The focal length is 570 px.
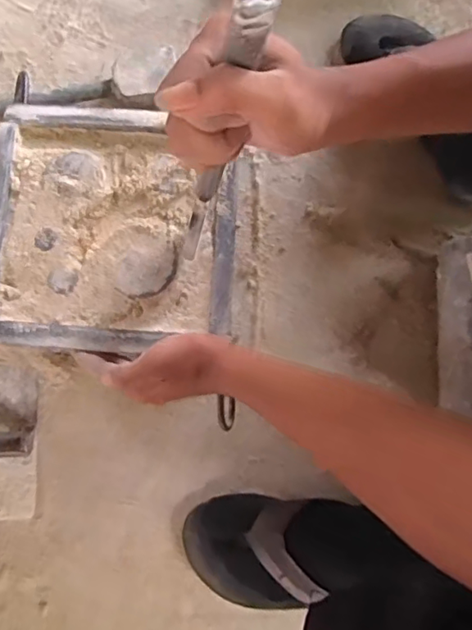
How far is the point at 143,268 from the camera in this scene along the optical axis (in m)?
0.527

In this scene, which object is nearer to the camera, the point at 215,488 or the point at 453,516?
the point at 453,516

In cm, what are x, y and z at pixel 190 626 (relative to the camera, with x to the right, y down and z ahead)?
(-5.0, 31.6, 62.0)

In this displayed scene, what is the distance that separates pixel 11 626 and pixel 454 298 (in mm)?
557

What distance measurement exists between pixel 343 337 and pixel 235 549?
0.249 meters

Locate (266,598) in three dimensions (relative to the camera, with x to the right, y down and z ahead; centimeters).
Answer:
(2.7, 27.9, 60.8)

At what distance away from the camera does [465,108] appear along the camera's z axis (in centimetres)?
33.1

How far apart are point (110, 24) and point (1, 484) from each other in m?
0.555

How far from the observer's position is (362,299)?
66.5cm

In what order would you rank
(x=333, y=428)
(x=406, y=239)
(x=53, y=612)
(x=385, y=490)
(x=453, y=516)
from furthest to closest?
(x=406, y=239) > (x=53, y=612) > (x=333, y=428) > (x=385, y=490) > (x=453, y=516)

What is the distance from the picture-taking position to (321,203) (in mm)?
668

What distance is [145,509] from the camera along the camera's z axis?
63.0 cm

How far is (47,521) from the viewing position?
0.618 metres

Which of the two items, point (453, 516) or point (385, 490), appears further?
point (385, 490)

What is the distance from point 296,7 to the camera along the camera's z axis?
2.182ft

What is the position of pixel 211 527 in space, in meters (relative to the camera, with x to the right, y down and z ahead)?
(-0.029, 0.217, 0.617)

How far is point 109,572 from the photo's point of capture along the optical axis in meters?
0.621

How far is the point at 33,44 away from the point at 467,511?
66.2 centimetres

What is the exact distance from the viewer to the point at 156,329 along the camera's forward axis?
530mm

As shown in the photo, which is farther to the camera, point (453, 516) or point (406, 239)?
point (406, 239)

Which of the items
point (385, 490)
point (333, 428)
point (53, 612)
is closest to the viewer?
point (385, 490)

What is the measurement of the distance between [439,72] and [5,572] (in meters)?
0.613

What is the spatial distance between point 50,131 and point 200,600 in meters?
0.507
